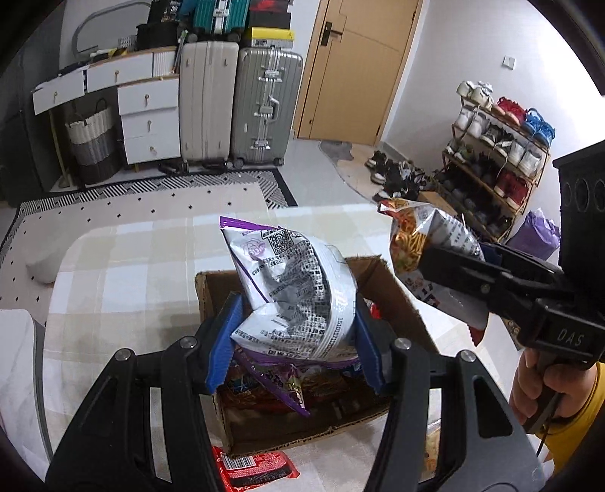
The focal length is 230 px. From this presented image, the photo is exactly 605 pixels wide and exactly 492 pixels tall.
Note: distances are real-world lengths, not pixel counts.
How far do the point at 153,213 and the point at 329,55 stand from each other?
2296 millimetres

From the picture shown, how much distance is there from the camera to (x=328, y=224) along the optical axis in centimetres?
54.0

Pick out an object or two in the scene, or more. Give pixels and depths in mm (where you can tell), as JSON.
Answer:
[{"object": "purple-edged snack bag", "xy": [291, 284], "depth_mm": 111}, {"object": "cardboard box", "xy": [378, 288]}]

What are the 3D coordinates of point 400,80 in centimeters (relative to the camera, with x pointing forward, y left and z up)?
(234.7, -136.2, 213.2)

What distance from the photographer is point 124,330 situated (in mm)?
264

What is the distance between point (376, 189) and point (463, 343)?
5.711 feet

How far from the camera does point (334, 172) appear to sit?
1950 mm

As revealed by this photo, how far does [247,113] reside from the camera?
57.97 inches

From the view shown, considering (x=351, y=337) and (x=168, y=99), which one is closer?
(x=351, y=337)

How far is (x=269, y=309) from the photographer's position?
10.5 cm

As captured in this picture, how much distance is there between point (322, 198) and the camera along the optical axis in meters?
1.623

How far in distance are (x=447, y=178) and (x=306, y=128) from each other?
165.1cm

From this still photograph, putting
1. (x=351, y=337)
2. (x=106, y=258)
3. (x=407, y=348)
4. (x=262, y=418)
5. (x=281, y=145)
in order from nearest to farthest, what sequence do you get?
(x=407, y=348) → (x=351, y=337) → (x=262, y=418) → (x=106, y=258) → (x=281, y=145)

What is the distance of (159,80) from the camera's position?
1039 millimetres

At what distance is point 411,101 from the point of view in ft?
8.022

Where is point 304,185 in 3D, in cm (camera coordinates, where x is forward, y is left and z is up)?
(171.3, -4.8, 40.9)

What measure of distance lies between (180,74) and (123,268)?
1430mm

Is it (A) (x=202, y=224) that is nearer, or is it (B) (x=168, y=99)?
(A) (x=202, y=224)
